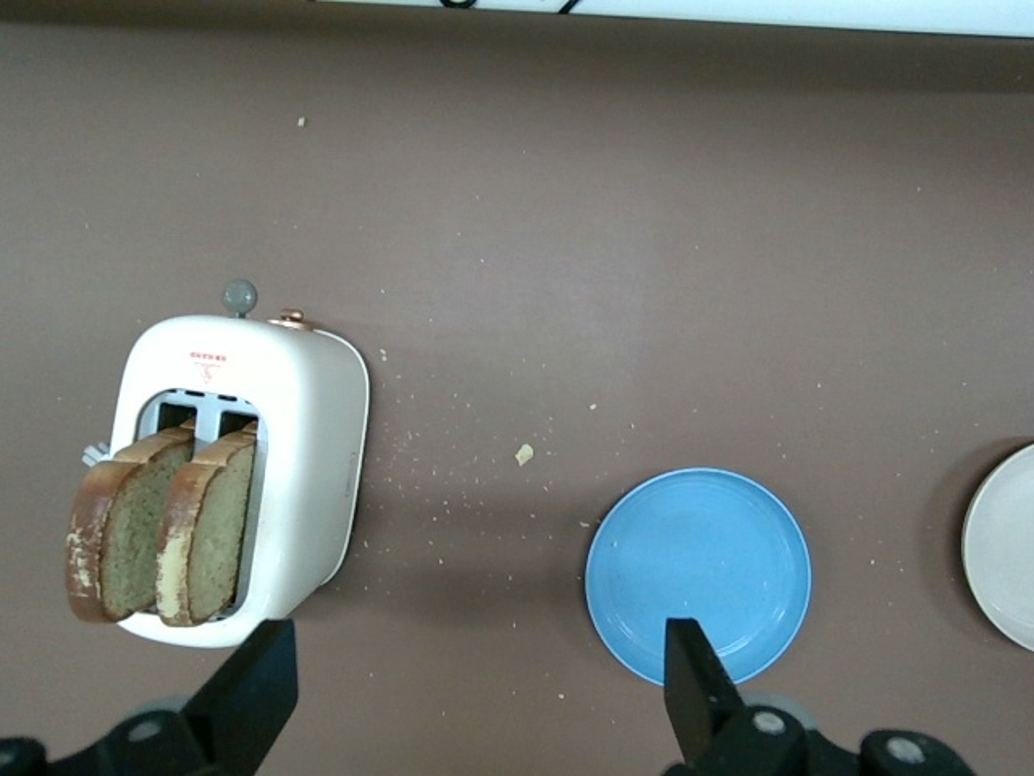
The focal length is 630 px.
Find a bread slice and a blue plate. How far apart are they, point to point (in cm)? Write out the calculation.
Bread slice: pixel (120, 500), depth: about 34.7 cm
Blue plate: pixel (701, 545), depth: about 56.1 cm
Offset in the image plane: about 39.3 cm
Depth offset = 56.1 - 34.7 = 21.4 cm
Distance = sqrt(offset in the image plane^2 + depth offset^2) = sqrt(39.3^2 + 21.4^2) = 44.7 cm
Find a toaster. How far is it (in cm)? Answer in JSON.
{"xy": [223, 372], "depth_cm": 40.5}
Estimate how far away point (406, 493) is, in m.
0.569
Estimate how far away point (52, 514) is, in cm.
57.2
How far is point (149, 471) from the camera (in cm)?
37.1
